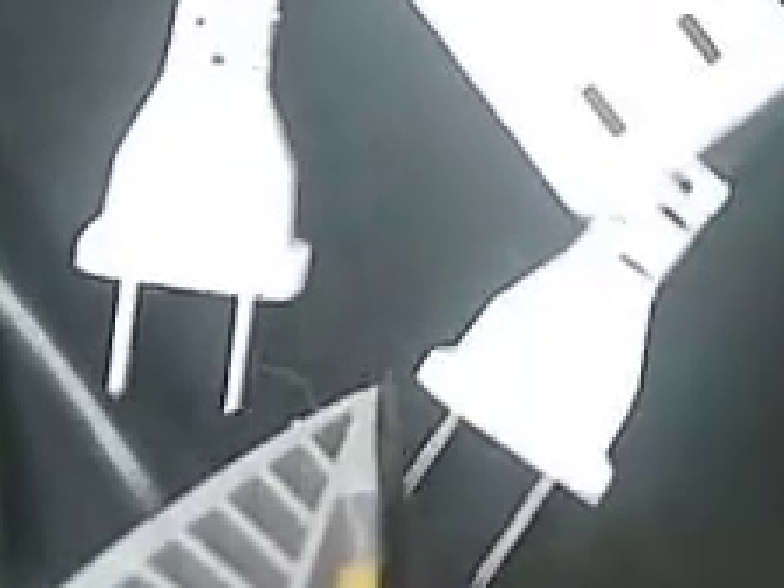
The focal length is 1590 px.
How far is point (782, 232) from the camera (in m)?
0.177
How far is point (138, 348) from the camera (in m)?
0.178
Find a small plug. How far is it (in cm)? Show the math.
Position in the image: (197, 204)
Opposite edges: (127, 137), (295, 198)
Size in pixels = sqrt((295 - 127)**2 + (198 - 137)**2) = 179 px
Real size ~ 1.8 cm
Distance from the camera = focal length * real size / size in pixels = 1590 * 1.8 / 179 = 16.0 cm
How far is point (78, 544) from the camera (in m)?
0.183
